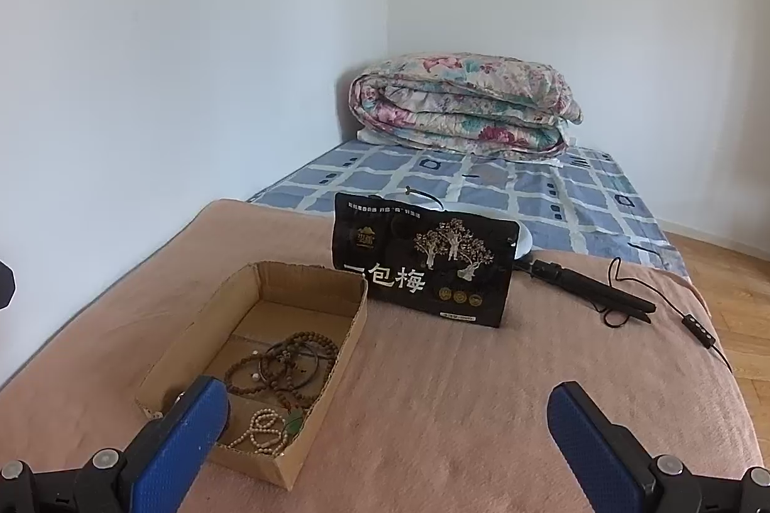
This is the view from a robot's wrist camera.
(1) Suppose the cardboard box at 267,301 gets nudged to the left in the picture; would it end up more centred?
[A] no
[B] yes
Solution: [A]
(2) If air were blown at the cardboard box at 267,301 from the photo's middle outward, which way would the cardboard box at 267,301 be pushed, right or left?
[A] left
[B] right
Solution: [A]
